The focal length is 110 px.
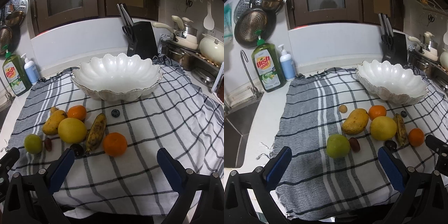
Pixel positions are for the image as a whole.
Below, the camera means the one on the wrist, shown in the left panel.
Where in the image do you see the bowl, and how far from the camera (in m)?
(116, 77), 0.388 m

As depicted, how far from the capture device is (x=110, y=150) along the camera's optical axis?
0.180 metres

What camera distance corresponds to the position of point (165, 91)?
325 mm

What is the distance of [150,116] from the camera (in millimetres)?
256

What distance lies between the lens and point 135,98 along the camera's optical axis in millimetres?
251

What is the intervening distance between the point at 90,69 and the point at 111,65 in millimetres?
89

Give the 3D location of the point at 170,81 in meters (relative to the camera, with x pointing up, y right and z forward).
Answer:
(0.128, 0.235, 0.373)

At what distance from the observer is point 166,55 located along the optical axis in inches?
19.82

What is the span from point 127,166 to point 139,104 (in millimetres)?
172

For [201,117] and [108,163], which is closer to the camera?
[108,163]

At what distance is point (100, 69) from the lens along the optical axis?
0.409m

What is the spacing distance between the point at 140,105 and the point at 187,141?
0.158 meters

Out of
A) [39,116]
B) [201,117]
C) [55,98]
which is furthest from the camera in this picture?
[55,98]

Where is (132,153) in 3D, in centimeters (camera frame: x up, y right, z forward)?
(-8.1, 3.9, 19.7)

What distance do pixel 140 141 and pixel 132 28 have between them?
0.468 meters

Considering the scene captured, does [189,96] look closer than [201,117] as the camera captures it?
No

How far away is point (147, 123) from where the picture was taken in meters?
0.244

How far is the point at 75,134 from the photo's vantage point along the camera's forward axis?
0.633 ft
